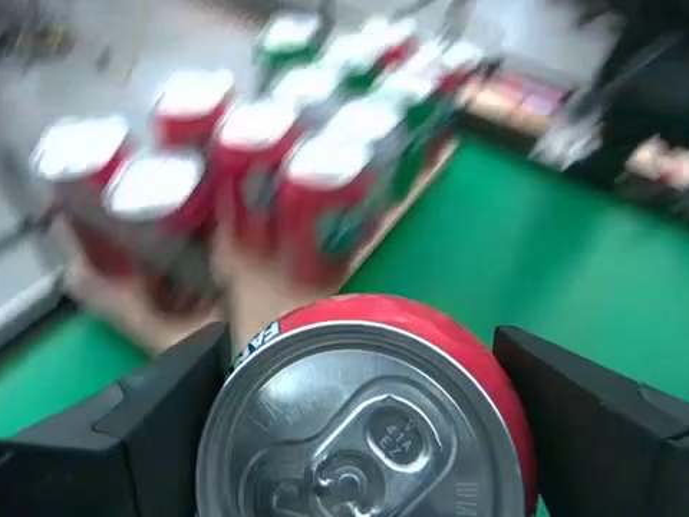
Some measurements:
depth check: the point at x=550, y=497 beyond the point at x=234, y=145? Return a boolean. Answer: false
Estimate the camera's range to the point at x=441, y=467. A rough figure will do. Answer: 79 mm
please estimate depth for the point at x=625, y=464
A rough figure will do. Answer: 68 mm
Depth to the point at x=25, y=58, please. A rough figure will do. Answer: 2244 mm
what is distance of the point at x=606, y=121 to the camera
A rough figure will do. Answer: 568 mm
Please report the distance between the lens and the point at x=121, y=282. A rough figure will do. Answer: 371 mm
